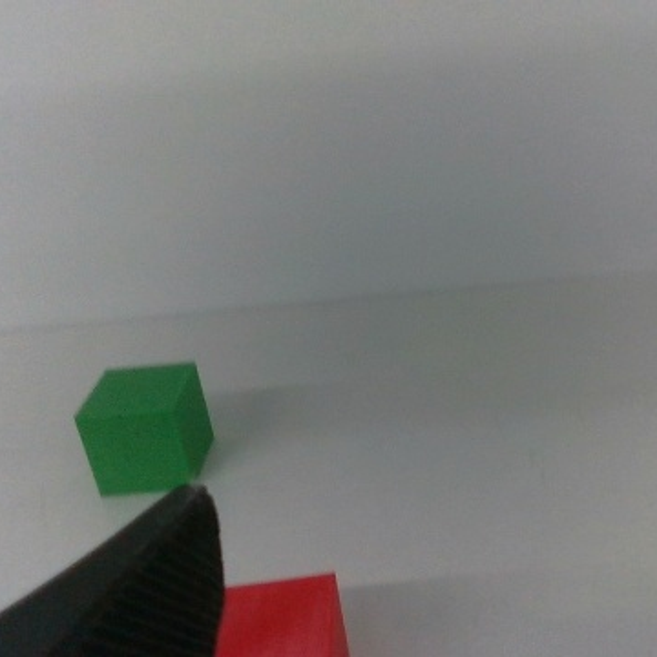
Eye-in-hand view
Determine if the green cube is positioned left of the end effector.
A: Yes
B: No
Answer: A
Give the depth of the green cube relative to the camera.
A: 828 mm
B: 221 mm
C: 428 mm
Answer: C
